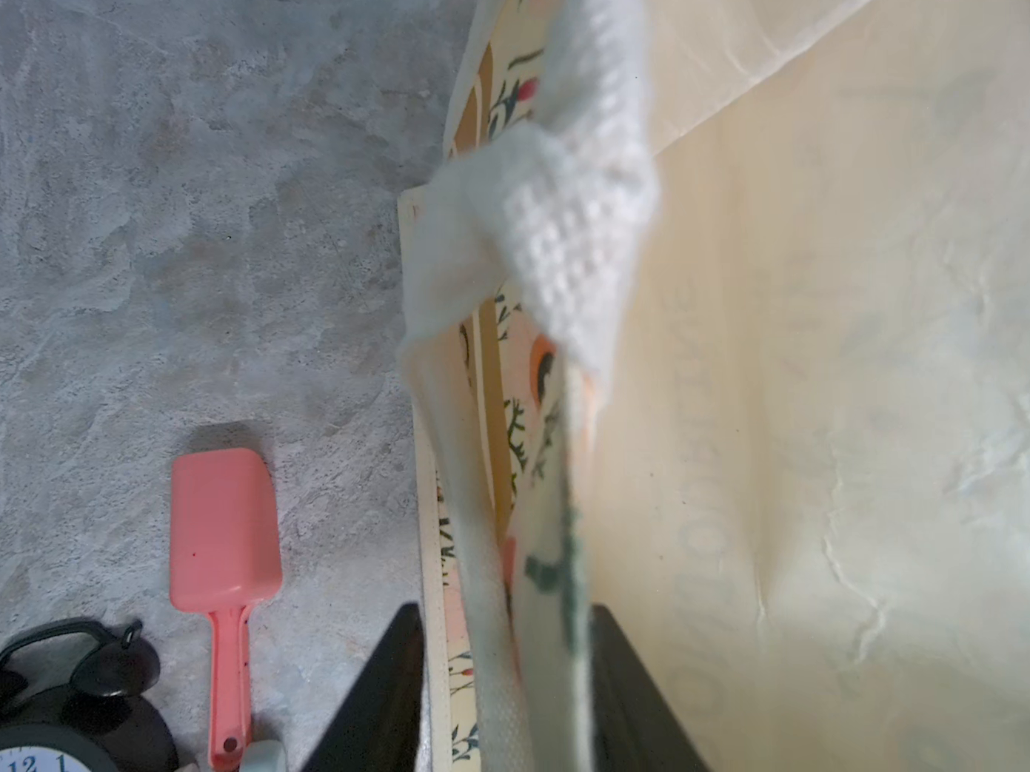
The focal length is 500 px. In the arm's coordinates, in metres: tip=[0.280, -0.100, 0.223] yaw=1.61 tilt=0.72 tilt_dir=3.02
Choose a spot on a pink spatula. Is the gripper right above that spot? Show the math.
Pink spatula: at (224, 554)
Going straight down, the gripper lands at: (440, 521)
Offset right in the picture: about -0.111 m
Offset up in the picture: about -0.011 m
Picture right, in the arm's axes = (cos(yaw), sin(yaw)) = (cos(1.61), sin(1.61)) = (-0.039, 0.999)
Picture up, in the arm's axes = (-sin(yaw), cos(yaw)) = (-0.999, -0.039)
Move = offset right * picture right + offset up * picture up = -0.111 * (-0.039, 0.999) + (-0.011) * (-0.999, -0.039) = (0.015, -0.110) m
Target = tip + move = (0.280, -0.100) + (0.015, -0.110) = (0.295, -0.210) m
Distance to move = sqrt(0.015^2 + (-0.110)^2) = 0.111 m
Lined up (within 0.02 m)? 0.111 >= 0.02, so no
